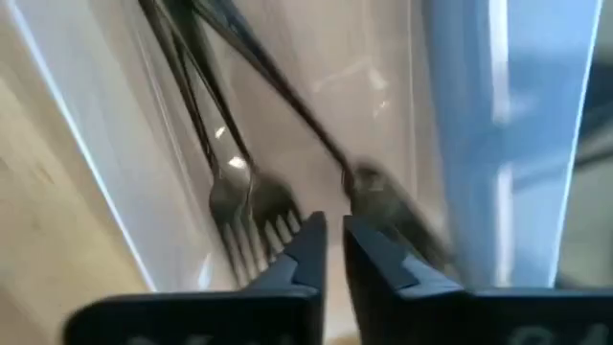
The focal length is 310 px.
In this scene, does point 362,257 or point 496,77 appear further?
point 496,77

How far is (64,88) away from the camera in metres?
0.132

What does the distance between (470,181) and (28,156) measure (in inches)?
8.81

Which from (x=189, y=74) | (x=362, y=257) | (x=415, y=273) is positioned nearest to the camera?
(x=415, y=273)

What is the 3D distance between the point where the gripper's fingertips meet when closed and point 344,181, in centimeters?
6.2

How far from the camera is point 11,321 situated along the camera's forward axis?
16.3 centimetres

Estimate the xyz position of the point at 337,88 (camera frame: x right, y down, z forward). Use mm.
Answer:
(12, -41, 152)

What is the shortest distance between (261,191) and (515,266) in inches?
6.61

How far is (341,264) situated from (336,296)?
0.024 meters

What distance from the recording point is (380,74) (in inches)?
6.00

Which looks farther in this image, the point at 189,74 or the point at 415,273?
the point at 189,74

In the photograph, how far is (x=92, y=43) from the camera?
5.04 inches

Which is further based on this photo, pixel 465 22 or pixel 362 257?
pixel 465 22

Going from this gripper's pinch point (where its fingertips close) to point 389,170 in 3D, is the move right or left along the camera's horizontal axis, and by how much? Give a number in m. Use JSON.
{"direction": "right", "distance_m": 0.032}

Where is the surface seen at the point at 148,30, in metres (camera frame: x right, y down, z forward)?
(-0.069, -0.060, 0.130)

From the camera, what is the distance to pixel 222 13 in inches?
5.20

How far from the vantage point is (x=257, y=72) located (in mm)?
143

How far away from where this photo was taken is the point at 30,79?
0.128 metres

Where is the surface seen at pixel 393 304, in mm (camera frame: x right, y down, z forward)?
(17, 28, 67)

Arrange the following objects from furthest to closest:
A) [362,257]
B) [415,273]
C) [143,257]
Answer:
[143,257], [362,257], [415,273]

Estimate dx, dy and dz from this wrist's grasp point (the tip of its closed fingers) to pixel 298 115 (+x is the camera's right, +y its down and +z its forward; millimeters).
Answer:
(-17, -47, 44)

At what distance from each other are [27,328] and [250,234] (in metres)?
0.129

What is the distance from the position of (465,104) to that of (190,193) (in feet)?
0.487

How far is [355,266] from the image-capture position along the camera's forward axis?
9.1 cm

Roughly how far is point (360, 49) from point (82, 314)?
14.4 centimetres

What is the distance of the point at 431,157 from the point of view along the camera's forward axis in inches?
6.81

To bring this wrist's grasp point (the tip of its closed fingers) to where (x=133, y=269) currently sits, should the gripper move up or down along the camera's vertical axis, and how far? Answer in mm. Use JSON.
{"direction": "down", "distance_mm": 33}
